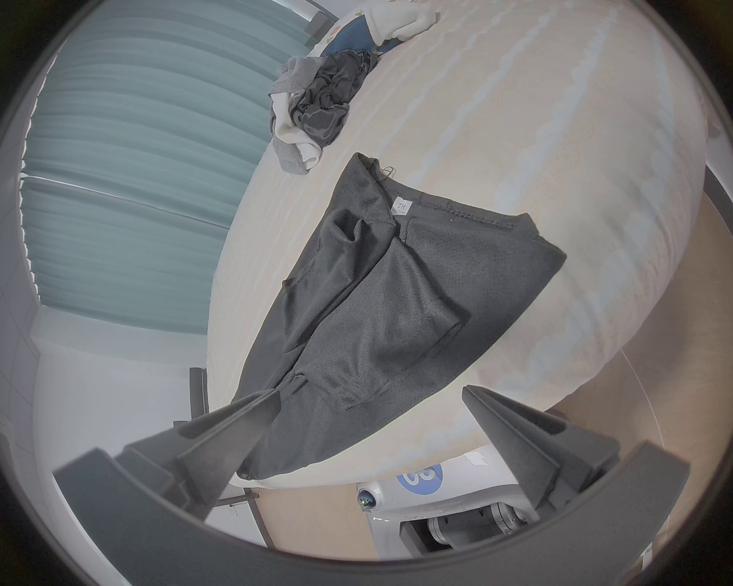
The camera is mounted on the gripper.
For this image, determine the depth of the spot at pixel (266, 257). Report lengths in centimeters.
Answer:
38.1 cm
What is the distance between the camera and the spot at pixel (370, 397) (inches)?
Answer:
5.2 in
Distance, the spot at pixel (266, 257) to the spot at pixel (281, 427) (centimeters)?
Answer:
31.2 cm
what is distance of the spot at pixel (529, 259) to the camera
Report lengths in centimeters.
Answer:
8.1 cm
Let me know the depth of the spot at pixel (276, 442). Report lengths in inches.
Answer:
8.9 in
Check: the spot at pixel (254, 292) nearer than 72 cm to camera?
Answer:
yes
